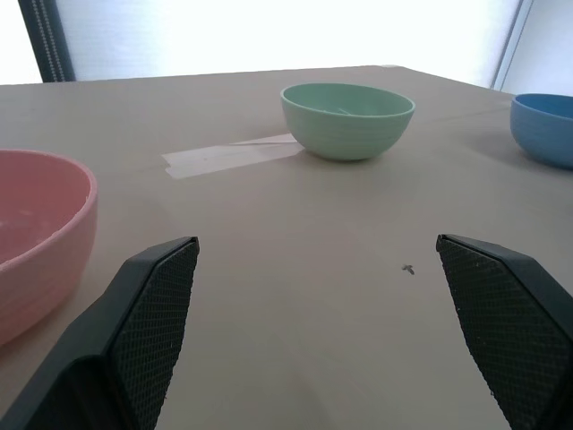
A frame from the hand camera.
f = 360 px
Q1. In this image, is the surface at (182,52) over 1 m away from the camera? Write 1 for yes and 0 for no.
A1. 0

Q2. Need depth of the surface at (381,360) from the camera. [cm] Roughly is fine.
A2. 16 cm

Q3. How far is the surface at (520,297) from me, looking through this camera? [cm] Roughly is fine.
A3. 7 cm

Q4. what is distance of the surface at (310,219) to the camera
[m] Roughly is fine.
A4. 0.27 m

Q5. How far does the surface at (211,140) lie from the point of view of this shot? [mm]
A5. 410 mm

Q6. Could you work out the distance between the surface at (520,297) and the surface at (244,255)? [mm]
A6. 177 mm

